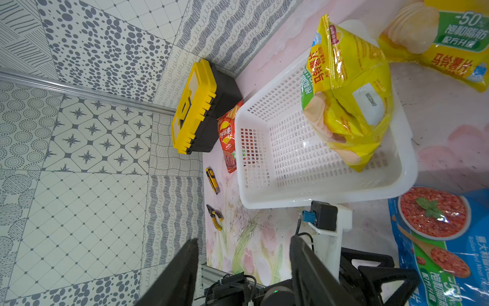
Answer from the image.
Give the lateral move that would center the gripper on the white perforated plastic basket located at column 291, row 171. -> Right by 12.6cm
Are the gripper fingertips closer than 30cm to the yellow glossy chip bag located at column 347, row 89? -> Yes
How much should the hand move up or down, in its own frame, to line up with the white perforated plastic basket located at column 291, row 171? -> Down by 16.2cm
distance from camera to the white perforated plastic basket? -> 45.2cm
